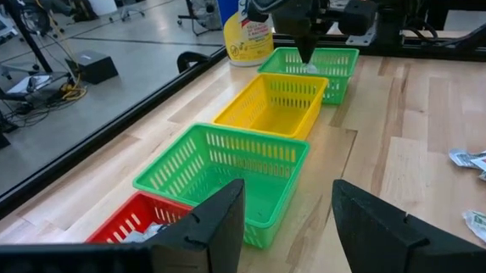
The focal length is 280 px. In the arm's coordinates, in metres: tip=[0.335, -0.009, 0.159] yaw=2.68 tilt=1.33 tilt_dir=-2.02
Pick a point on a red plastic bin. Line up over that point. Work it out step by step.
Red plastic bin: at (148, 208)
Spot straight below the gripper: below the picture
Error right in the picture ≈ -0.126 m
Error up in the picture ≈ 0.100 m
Picture right, in the arm's axes = (cos(yaw), sin(yaw)) = (cos(2.68), sin(2.68)) = (-0.895, 0.445)
Picture up, in the arm's axes = (-sin(yaw), cos(yaw)) = (-0.445, -0.895)
Move = error right × picture right + error up × picture up = -0.126 × (-0.895, 0.445) + 0.100 × (-0.445, -0.895) = (0.068, -0.146) m
Goal = tip + move = (0.335, -0.009) + (0.068, -0.146) = (0.403, -0.155) m
Distance to move = √(0.068² + (-0.146)²) = 0.161 m
Lined up already (within 0.02 m)? 0.161 ≥ 0.02, so no
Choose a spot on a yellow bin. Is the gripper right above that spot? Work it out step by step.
Yellow bin: at (274, 108)
Spot straight below the gripper: below the picture
Error right in the picture ≈ -0.001 m
Error up in the picture ≈ 0.325 m
Picture right, in the arm's axes = (cos(yaw), sin(yaw)) = (cos(2.68), sin(2.68)) = (-0.895, 0.445)
Picture up, in the arm's axes = (-sin(yaw), cos(yaw)) = (-0.445, -0.895)
Move = error right × picture right + error up × picture up = -0.001 × (-0.895, 0.445) + 0.325 × (-0.445, -0.895) = (-0.144, -0.291) m
Goal = tip + move = (0.335, -0.009) + (-0.144, -0.291) = (0.191, -0.300) m
Distance to move = √((-0.144)² + (-0.291)²) = 0.325 m
Lined up (within 0.02 m)? 0.325 ≥ 0.02, so no
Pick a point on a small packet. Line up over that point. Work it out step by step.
Small packet: at (462, 158)
Spot straight below the gripper: below the picture
Error right in the picture ≈ 0.214 m
Error up in the picture ≈ 0.172 m
Picture right, in the arm's axes = (cos(yaw), sin(yaw)) = (cos(2.68), sin(2.68)) = (-0.895, 0.445)
Picture up, in the arm's axes = (-sin(yaw), cos(yaw)) = (-0.445, -0.895)
Move = error right × picture right + error up × picture up = 0.214 × (-0.895, 0.445) + 0.172 × (-0.445, -0.895) = (-0.268, -0.059) m
Goal = tip + move = (0.335, -0.009) + (-0.268, -0.059) = (0.067, -0.068) m
Distance to move = √((-0.268)² + (-0.059)²) = 0.274 m
Lined up already (within 0.02 m)? 0.274 ≥ 0.02, so no
